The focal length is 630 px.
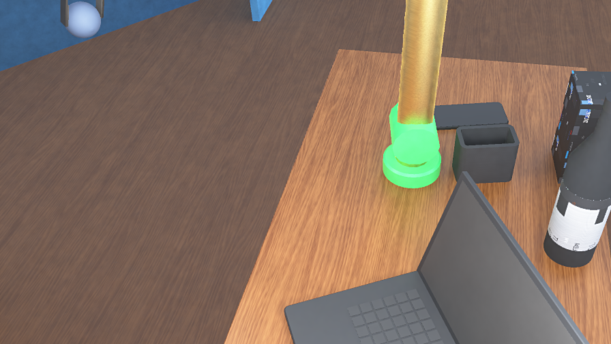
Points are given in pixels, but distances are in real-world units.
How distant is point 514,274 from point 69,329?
1.706 meters

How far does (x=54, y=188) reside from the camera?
2581mm

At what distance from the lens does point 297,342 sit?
2.975 feet

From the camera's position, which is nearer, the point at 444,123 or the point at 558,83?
the point at 444,123

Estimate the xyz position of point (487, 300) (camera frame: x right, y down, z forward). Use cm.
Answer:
(23.8, 16.8, 81.5)

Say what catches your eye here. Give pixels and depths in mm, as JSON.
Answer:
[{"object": "ball", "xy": [83, 20], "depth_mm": 959}, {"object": "bin", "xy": [485, 156], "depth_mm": 1094}, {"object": "phone", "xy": [469, 115], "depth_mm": 1271}]

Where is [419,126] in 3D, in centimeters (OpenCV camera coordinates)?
(19.2, -7.7, 105.9)

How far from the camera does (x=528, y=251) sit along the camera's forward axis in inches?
40.01

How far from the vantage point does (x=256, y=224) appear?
2353mm

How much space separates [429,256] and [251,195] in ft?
5.165

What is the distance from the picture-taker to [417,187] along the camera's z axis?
1.133 metres

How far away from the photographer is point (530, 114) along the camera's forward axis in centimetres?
127.4

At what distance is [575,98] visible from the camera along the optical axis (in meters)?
1.039

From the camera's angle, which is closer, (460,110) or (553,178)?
(553,178)

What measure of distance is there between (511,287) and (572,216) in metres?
0.220

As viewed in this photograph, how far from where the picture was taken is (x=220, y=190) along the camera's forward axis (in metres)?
2.506

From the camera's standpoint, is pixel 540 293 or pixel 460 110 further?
pixel 460 110

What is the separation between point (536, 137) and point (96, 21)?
0.831 metres
